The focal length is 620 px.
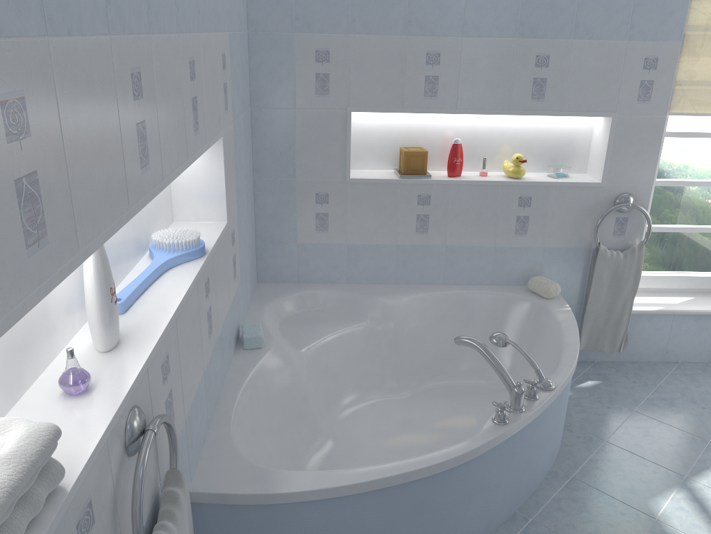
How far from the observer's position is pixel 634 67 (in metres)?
2.86

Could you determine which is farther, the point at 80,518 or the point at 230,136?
the point at 230,136

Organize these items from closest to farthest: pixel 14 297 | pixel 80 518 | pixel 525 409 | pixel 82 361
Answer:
pixel 14 297
pixel 80 518
pixel 82 361
pixel 525 409

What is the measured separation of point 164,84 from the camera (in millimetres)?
1466

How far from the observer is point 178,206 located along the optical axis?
226cm

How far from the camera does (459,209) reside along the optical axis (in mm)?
3084

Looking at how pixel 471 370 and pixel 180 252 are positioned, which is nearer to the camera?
pixel 180 252

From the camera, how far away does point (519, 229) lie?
3127 mm

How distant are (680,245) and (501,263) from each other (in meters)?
1.06

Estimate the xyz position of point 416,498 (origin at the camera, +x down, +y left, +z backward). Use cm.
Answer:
(72, -19, -192)

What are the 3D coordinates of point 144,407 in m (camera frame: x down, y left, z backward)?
(0.31, 0.46, -1.34)

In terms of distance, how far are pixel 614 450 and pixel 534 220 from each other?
1144 mm

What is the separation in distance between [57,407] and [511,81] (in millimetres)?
2415

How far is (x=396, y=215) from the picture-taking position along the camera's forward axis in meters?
3.09

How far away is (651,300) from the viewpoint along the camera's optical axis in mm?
3392

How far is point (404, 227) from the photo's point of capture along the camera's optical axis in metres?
3.11

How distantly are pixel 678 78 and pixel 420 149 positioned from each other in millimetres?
1314

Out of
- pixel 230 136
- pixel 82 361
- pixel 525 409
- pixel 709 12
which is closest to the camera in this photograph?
pixel 82 361

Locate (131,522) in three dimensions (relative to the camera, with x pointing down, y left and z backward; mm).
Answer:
(490, 430, -1181)

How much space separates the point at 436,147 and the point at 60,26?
2414mm

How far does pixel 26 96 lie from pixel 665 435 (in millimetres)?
2878

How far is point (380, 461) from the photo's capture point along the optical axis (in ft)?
8.37

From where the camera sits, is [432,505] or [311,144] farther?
[311,144]
